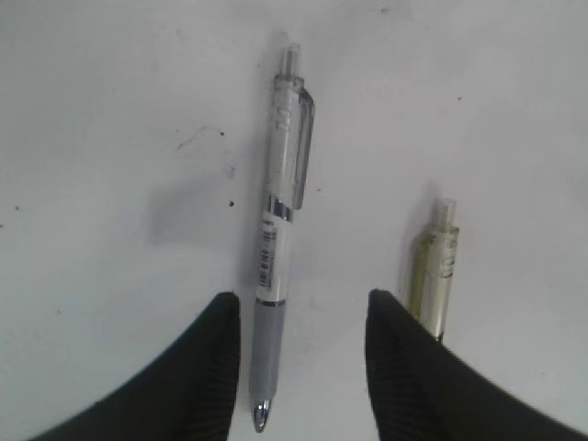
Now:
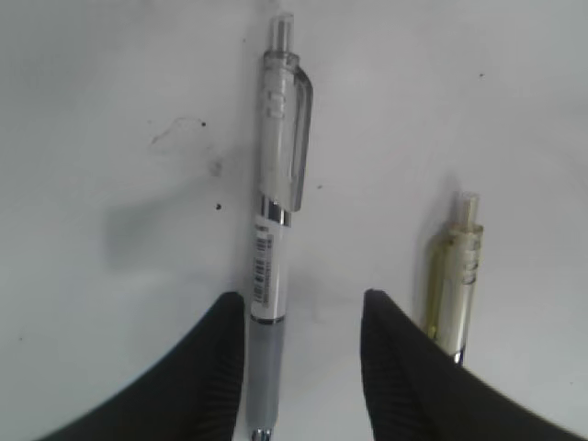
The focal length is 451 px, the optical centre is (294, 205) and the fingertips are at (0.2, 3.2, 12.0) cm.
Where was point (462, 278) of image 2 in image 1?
[441, 273]
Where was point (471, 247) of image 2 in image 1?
[449, 245]
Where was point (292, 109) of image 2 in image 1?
[297, 123]
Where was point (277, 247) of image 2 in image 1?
[280, 239]
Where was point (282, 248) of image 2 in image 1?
[285, 240]
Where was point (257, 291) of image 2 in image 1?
[262, 277]
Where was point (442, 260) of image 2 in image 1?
[423, 257]
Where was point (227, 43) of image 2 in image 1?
[244, 67]
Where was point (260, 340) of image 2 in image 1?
[263, 321]
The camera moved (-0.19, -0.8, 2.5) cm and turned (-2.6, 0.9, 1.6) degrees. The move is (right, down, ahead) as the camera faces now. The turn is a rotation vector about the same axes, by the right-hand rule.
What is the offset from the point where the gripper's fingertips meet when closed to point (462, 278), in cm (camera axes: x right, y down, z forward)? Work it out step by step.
Match in image 1: (441, 273)
Lens distortion: small
Without the rotation = (441, 273) rotated by (2.6, -0.9, -1.6) degrees = (434, 248)
Shift in y = 248 − 278 = -30 px
Pixels from centre = 248 − 205 = 43 px
Depth = (focal length × move down − pixels from centre × move ahead) ÷ shift = (451 × (-0.8) − 43 × 2.5) ÷ (-30) = (-360.8 − 107.5) ÷ (-30) = -468.3 ÷ (-30) = 15.6 cm
Right of the camera = (x − centre x) × depth ÷ focal length = (462 − 294) × 15.6 ÷ 451 = 5.8 cm
Down from the camera = (y − centre y) × depth ÷ focal length = (278 − 205) × 15.6 ÷ 451 = 2.5 cm
From the fingertips = (right, down, depth) − fingertips = (5.8, 2.5, 15.6) − (0.2, 3.2, 12.0) = (5.6, -0.7, 3.6) cm
Between the fingers? no
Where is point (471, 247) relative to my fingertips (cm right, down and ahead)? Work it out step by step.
Match in image 1: (449, 245)
Lens distortion: small
Without the rotation = (449, 245) rotated by (2.6, -0.9, -1.6) degrees = (441, 220)
Shift in x = 441 − 471 = -30 px
Pixels from centre = 441 − 294 = 147 px
Depth = (focal length × move right − pixels from centre × move ahead) ÷ shift = (451 × (-0.19) − 147 × 2.5) ÷ (-30) = (-85.69 − 367.5) ÷ (-30) = -453.19 ÷ (-30) = 15.1 cm
Right of the camera = (x − centre x) × depth ÷ focal length = (471 − 294) × 15.1 ÷ 451 = 5.9 cm
Down from the camera = (y − centre y) × depth ÷ focal length = (247 − 205) × 15.1 ÷ 451 = 1.4 cm
From the fingertips = (right, down, depth) − fingertips = (5.9, 1.4, 15.1) − (0.2, 3.2, 12.0) = (5.7, -1.8, 3.1) cm
Between the fingers? no
